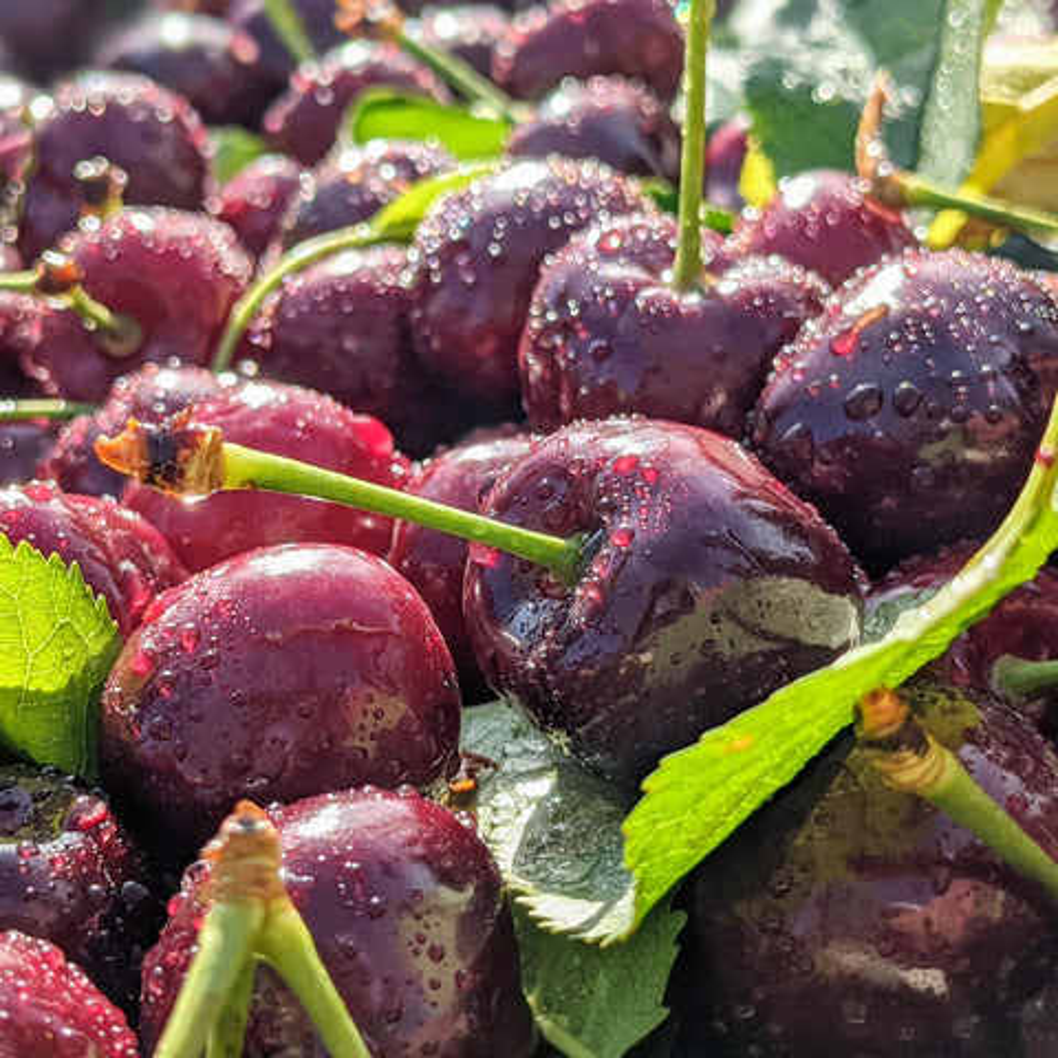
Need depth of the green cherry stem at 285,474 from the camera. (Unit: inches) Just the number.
6.8
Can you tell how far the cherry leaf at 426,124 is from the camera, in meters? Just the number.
0.294
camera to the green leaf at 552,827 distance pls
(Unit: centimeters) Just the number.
17.7
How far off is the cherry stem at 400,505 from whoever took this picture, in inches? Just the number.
6.9
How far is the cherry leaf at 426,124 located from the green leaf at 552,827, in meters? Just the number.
0.135
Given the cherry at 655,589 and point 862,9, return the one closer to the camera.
cherry at 655,589
